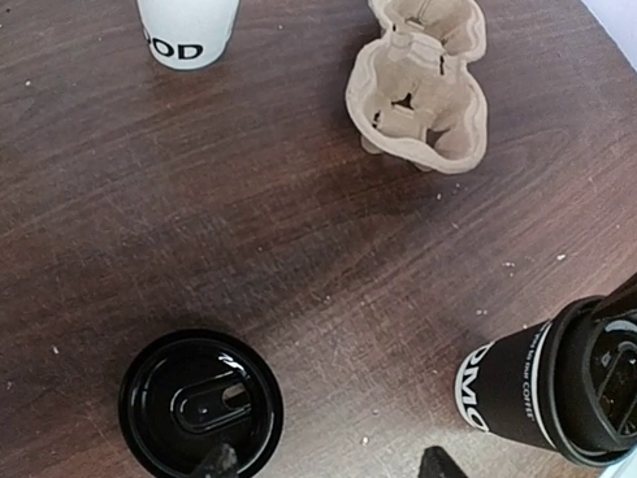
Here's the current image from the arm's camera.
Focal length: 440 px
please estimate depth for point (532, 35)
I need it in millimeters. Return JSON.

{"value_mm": 428}

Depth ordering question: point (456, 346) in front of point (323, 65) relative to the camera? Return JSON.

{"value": true}

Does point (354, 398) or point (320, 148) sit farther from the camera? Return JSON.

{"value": "point (320, 148)"}

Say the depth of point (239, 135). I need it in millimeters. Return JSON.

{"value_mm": 295}

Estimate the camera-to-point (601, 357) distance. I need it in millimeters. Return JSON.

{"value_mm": 170}

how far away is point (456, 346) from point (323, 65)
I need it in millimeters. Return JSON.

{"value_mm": 237}

